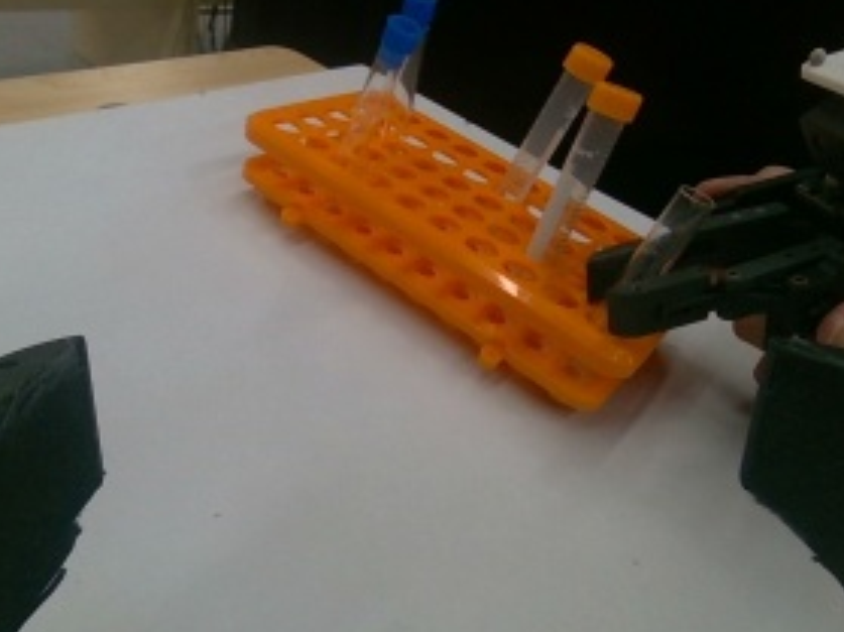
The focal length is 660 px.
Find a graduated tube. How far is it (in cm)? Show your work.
Pixel: (588, 65)
Edge pixels: (503, 190), (597, 49)
Span in pixels = √((597 - 503)² + (190 - 49)²) = 169 px
True span ≈ 8.3 cm
Depth = focal length × true span / span in pixels = 660 × 8.3 / 169 = 32.4 cm
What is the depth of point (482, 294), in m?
0.308
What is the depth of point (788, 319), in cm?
26.5
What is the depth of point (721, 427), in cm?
33.7
